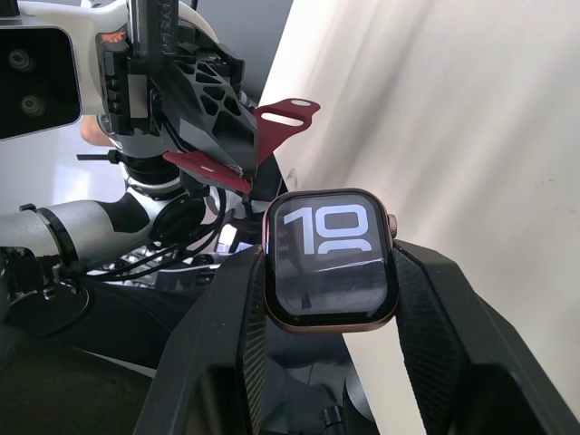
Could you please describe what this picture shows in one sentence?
A gripper's dark jaws hold a smartwatch with a lit screen beside a pale surface, while a white and black robot arm with red fingertips and some cables are visible on the left.
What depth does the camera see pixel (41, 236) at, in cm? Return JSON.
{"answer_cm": 29.3}
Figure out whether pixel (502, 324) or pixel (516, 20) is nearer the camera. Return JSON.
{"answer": "pixel (502, 324)"}
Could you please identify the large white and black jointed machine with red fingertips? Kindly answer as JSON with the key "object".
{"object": "robot arm"}
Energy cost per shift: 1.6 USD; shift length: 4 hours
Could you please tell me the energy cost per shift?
The energy cost per shift is 1.6 USD.
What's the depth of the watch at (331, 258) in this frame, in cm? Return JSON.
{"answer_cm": 9.3}
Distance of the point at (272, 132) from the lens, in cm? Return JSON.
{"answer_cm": 13.8}
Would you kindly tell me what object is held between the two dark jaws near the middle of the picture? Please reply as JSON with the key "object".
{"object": "smartwatch"}
